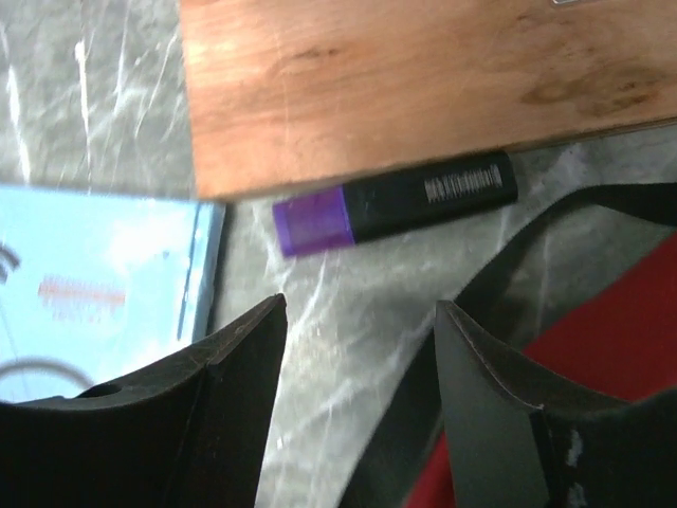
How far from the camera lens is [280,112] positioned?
21.2 cm

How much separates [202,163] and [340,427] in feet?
0.437

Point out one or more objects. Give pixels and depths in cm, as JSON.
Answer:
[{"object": "black strap", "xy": [513, 265], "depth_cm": 19.6}, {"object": "purple marker", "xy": [397, 200], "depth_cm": 19.6}]

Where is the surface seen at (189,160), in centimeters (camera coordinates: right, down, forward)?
(-7.2, -4.6, 23.1)

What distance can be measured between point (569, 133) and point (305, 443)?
0.176 m

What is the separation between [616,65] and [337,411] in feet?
0.631

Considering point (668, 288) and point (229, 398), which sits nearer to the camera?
point (229, 398)

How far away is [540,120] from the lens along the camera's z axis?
190mm

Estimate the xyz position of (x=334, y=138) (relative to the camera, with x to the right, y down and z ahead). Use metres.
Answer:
(-0.001, -0.052, 0.206)

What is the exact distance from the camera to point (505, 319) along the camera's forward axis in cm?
19.3

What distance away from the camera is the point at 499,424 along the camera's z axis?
0.066 metres

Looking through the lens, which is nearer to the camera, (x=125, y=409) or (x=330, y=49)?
(x=125, y=409)

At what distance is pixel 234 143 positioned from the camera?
0.702 feet

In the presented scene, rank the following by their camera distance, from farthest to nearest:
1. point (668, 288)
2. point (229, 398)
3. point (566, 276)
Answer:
point (566, 276) > point (668, 288) > point (229, 398)

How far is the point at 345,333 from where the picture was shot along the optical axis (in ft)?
0.675

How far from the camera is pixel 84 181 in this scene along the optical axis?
0.241 m

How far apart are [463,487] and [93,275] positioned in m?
0.189

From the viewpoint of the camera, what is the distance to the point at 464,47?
0.654 feet
